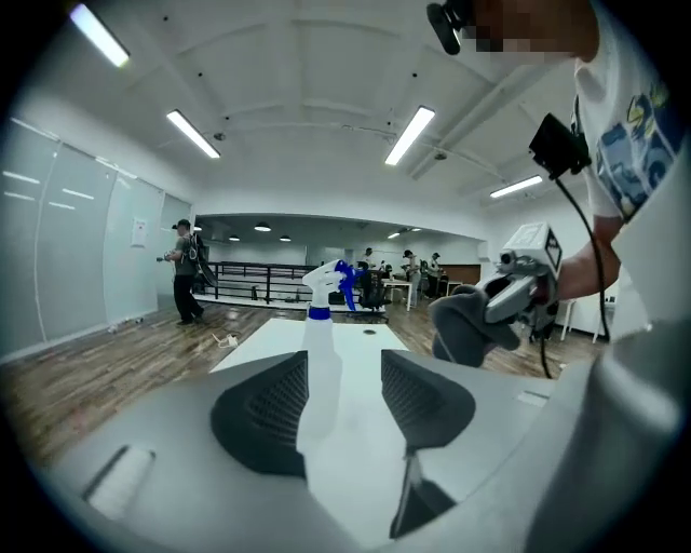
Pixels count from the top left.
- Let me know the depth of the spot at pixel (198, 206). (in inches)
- About 119.2 inches.
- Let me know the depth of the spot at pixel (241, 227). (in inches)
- About 190.4 inches.
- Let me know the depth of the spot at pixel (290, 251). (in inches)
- About 199.8 inches.
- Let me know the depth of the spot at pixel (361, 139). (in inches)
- About 101.2 inches.
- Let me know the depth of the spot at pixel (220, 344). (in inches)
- About 65.8 inches.
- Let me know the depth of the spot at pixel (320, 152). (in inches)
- About 117.1 inches.
